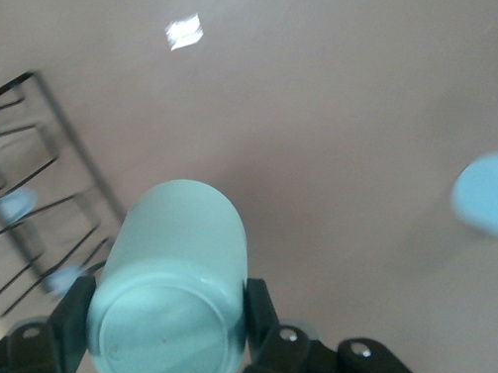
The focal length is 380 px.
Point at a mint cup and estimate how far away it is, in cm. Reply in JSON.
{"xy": [166, 330], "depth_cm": 12.2}
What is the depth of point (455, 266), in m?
0.422
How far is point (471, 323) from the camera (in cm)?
43.3
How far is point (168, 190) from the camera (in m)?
0.189
